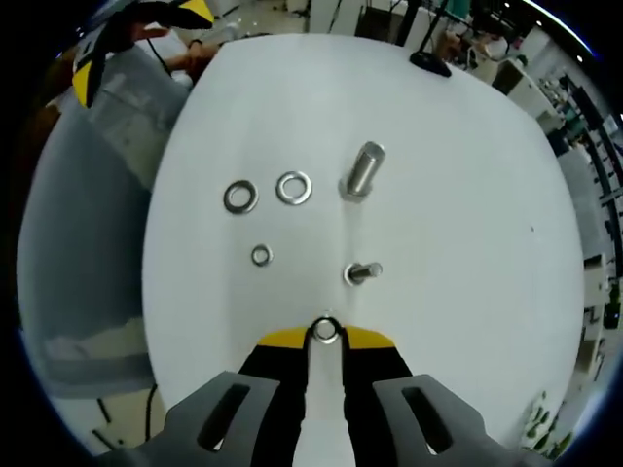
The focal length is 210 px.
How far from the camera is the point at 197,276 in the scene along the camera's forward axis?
171 mm

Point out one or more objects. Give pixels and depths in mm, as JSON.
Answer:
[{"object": "small bolt", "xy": [362, 273], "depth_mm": 142}, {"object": "large bolt", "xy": [362, 170], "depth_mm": 154}]

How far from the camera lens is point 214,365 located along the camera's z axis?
0.152 metres

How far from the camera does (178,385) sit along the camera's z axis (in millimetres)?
140

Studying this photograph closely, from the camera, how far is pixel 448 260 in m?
0.191

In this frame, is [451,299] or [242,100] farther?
[242,100]

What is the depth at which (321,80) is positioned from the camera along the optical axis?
0.244m

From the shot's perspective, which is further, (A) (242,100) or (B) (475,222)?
(A) (242,100)

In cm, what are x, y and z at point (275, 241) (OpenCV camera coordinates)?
(-3.8, 0.4, 18.4)

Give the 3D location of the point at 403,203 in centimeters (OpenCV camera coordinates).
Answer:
(8.9, -3.6, 20.2)

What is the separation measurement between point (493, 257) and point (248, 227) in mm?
294

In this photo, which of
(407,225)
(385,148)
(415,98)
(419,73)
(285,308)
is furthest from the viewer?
(419,73)

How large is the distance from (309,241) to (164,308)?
0.168 metres

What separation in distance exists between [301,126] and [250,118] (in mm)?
68

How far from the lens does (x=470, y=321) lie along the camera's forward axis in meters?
0.176

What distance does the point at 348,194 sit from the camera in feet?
0.644

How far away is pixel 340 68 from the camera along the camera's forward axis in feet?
0.841

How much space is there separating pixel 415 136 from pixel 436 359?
270 mm
